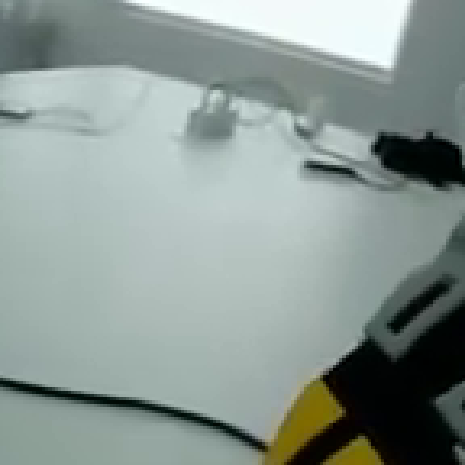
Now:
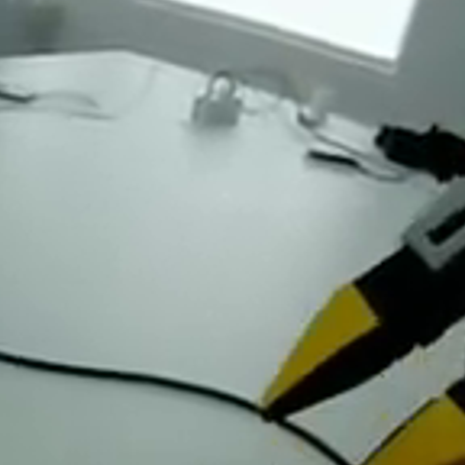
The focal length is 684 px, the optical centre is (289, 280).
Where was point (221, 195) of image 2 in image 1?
[217, 208]
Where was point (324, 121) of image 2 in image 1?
[320, 130]
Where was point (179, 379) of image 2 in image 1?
[176, 393]
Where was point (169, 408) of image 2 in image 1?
[166, 422]
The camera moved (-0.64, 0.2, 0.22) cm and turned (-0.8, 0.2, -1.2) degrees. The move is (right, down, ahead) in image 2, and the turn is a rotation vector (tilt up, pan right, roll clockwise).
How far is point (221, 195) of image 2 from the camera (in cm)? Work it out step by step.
In image 1: (217, 208)
Lens distortion: small
Corrected for the turn = (217, 208) rotated by (0.8, -0.2, 1.2) degrees = (216, 197)
Disparity in x = 216 - 221 = -5 px, too small to triangulate
Estimated depth ≈ 100.2 cm
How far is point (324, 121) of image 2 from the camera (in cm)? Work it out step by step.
In image 1: (320, 130)
Lens distortion: small
Corrected for the turn = (320, 130) rotated by (0.8, -0.2, 1.2) degrees = (321, 121)
Disparity in x = 321 - 324 = -3 px, too small to triangulate
Estimated depth ≈ 179.7 cm
